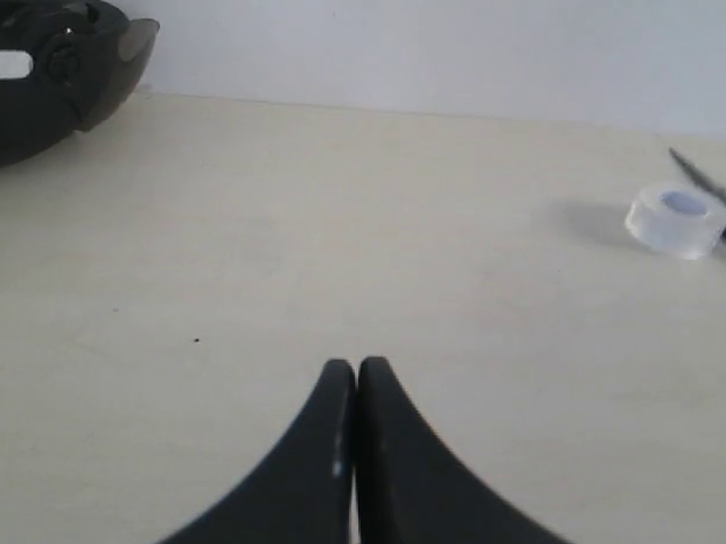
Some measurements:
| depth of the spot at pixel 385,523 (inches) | 2.6 |
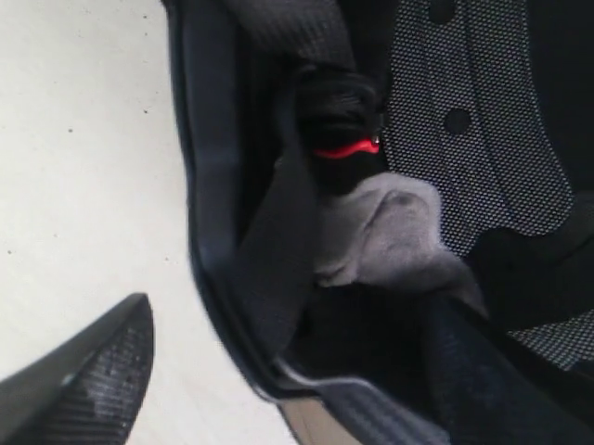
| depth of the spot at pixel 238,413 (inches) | 9.8 |
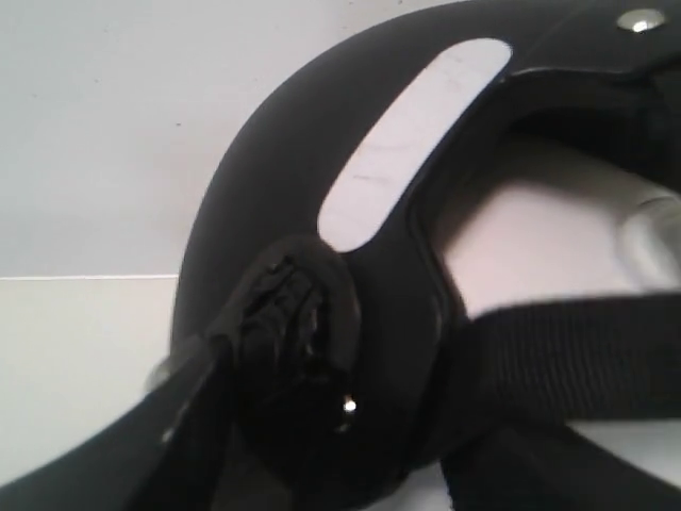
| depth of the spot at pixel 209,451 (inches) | 3.7 |
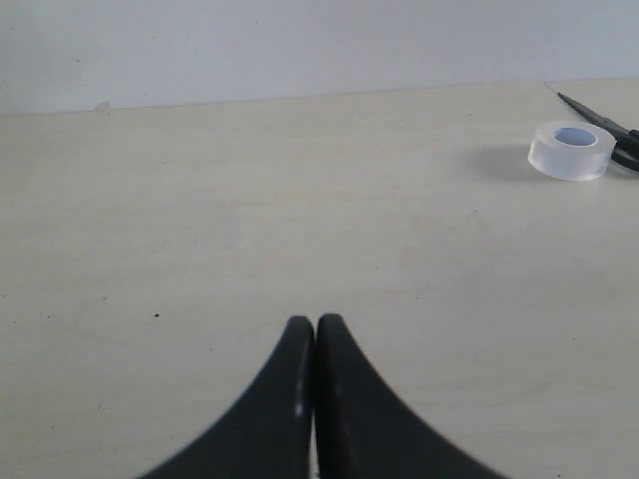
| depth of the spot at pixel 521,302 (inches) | 14.0 |
